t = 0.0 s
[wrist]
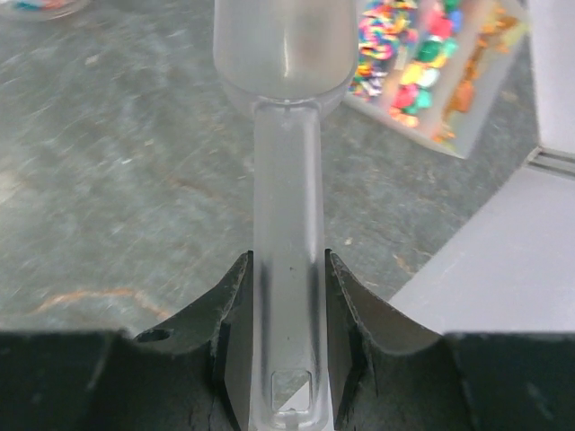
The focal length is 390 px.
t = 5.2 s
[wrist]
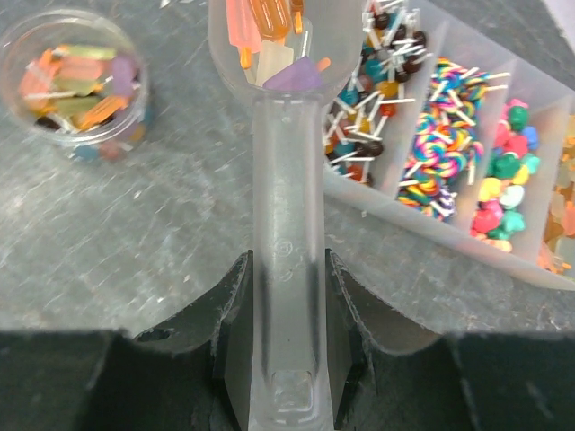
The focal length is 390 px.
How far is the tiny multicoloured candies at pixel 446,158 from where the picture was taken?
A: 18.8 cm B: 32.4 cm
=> B
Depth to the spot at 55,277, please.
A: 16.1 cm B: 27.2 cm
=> B
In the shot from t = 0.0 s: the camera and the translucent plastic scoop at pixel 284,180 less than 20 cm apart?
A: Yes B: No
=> A
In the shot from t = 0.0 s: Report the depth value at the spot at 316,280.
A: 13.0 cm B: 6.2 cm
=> A
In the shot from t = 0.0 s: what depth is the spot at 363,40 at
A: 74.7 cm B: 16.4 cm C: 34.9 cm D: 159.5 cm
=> C
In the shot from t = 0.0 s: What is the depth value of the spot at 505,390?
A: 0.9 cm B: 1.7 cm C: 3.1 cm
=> C
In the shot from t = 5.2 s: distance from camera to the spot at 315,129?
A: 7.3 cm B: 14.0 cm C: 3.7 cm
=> B
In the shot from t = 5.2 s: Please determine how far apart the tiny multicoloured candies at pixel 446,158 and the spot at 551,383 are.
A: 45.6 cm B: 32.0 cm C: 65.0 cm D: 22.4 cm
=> B
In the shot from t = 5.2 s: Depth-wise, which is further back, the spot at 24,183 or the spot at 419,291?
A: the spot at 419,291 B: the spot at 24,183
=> A
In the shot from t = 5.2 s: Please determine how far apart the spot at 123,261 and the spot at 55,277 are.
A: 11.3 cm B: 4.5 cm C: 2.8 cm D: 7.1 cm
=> B
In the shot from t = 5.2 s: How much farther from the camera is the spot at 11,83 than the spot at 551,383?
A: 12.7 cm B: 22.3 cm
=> B
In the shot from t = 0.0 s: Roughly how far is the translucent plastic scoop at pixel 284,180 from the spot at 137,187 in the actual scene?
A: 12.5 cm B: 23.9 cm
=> B
